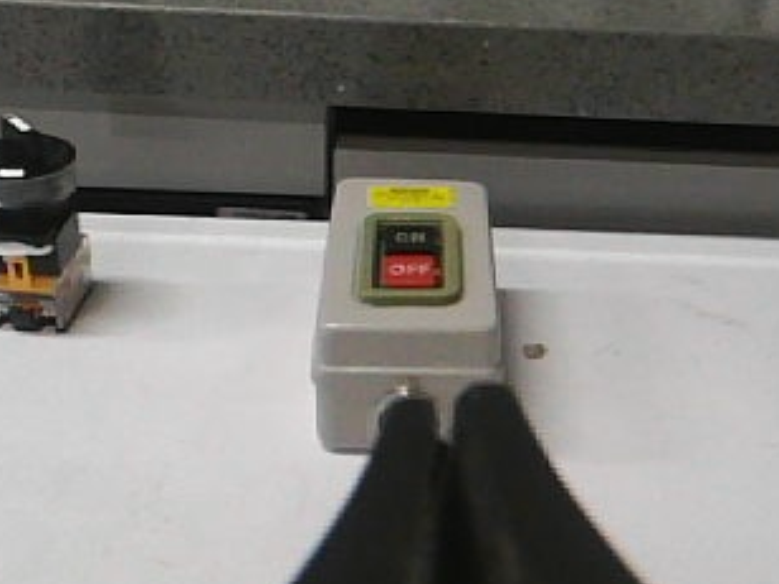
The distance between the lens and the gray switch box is 391 mm.
